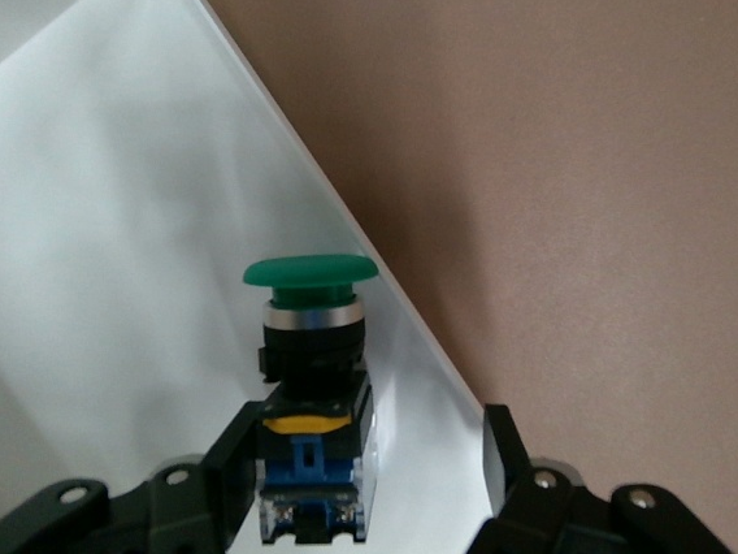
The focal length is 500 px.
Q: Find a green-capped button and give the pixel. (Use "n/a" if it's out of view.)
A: x=309, y=385
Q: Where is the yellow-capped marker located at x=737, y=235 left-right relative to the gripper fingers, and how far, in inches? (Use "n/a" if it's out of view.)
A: n/a
